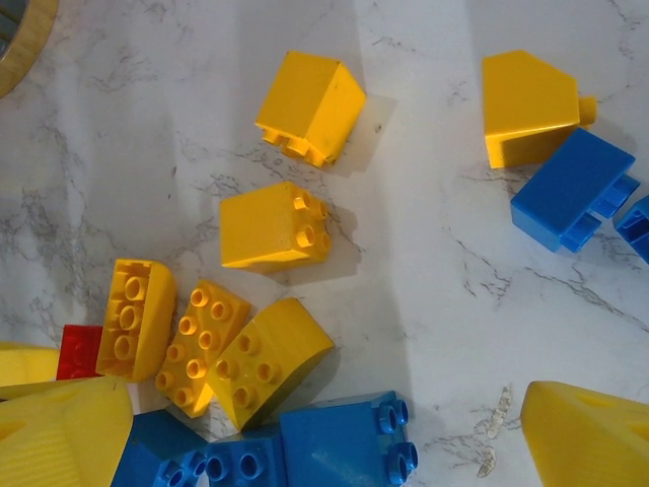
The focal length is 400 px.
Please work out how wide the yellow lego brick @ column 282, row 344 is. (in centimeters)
3.5 cm
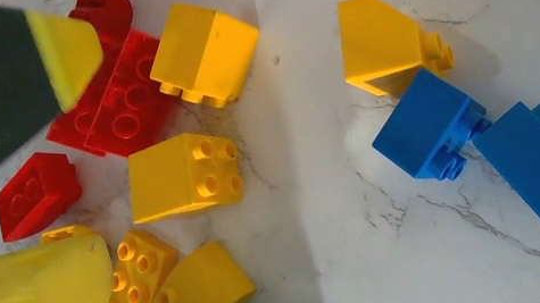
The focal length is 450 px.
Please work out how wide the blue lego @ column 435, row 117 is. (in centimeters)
2.6 cm
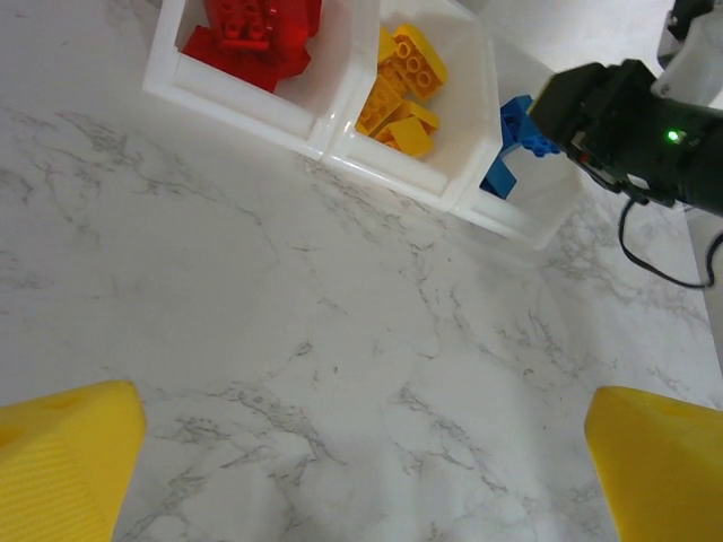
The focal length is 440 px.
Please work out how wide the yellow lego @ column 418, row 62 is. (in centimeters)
3.6 cm
